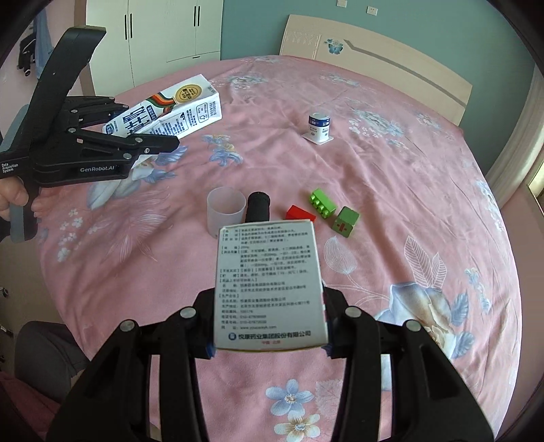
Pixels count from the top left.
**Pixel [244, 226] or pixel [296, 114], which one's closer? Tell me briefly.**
Closer: pixel [244, 226]

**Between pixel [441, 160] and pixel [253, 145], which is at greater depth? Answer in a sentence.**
Pixel [441, 160] is the farther one.

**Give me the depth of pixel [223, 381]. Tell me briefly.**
Somewhere near 16.2 cm.

